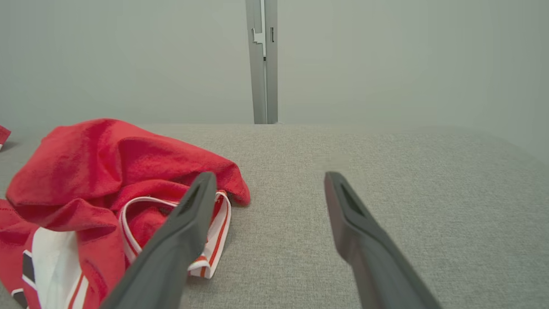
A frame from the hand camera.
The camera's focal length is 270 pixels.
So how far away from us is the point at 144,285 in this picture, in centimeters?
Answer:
6.3cm
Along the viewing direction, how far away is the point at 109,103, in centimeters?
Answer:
78.2cm
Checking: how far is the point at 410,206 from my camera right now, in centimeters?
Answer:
30.2cm
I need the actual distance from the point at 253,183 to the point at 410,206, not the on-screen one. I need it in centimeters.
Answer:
17.7cm
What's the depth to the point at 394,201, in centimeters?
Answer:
30.8cm
